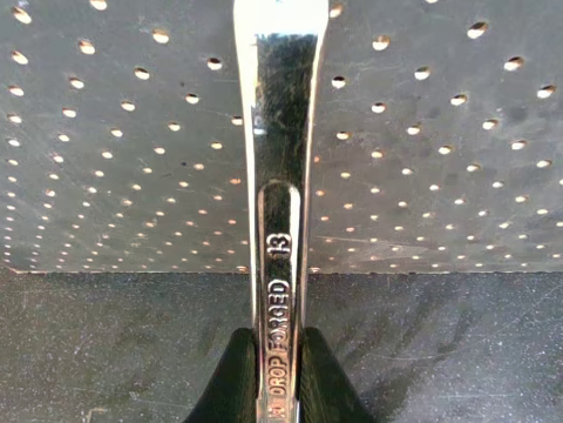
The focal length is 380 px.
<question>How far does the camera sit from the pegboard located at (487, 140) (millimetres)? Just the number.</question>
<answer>145</answer>
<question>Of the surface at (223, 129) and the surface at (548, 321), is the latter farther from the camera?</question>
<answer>yes</answer>
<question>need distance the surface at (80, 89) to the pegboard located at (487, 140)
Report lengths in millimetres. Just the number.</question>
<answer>152</answer>
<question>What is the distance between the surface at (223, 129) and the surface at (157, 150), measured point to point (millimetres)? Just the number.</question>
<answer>35</answer>
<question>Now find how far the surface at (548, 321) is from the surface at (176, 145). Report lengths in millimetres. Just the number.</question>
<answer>238</answer>
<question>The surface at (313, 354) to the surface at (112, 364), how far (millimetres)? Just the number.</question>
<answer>247</answer>
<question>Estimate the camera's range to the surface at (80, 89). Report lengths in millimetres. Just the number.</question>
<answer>135</answer>
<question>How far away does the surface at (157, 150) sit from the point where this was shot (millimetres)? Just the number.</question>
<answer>164</answer>
